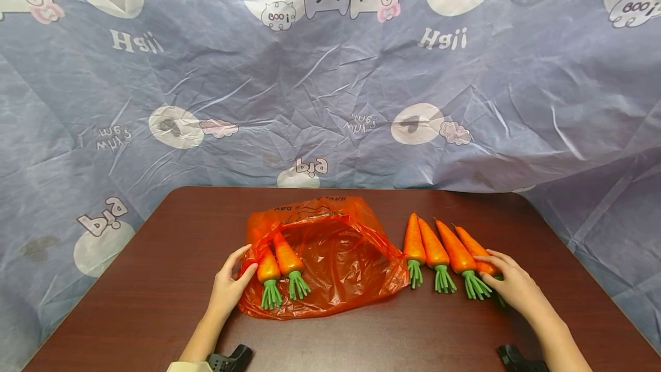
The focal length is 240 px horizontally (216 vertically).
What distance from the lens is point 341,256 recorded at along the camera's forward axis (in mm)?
533

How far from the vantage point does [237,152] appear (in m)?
0.706

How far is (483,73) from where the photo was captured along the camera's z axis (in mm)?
513

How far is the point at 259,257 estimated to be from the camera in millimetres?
469

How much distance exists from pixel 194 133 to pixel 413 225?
24.14 inches

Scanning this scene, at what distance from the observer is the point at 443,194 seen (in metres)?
0.722

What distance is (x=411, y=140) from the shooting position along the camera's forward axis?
676mm

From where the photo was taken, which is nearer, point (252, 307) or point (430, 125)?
point (252, 307)

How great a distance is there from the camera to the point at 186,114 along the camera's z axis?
611mm

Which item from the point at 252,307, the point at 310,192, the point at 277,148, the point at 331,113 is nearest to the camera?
the point at 252,307

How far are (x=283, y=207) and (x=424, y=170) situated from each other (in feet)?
1.380

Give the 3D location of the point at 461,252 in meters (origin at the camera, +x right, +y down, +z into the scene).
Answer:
(0.275, 0.147, 0.488)

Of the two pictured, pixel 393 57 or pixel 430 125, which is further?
pixel 430 125

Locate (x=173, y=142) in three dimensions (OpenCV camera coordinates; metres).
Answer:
(-0.410, -0.132, 0.665)

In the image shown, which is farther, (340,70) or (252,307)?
(340,70)

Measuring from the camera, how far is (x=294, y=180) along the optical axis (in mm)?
784

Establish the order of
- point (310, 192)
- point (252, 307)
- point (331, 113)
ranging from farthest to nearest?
point (310, 192) > point (331, 113) > point (252, 307)

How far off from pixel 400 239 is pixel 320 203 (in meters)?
0.210

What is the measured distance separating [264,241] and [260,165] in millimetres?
338

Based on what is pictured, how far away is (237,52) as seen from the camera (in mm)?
477

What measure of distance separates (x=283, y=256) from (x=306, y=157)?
333 mm

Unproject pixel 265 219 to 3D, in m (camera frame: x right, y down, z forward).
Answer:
(-0.130, 0.082, 0.547)

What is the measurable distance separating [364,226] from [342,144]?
11.56 inches
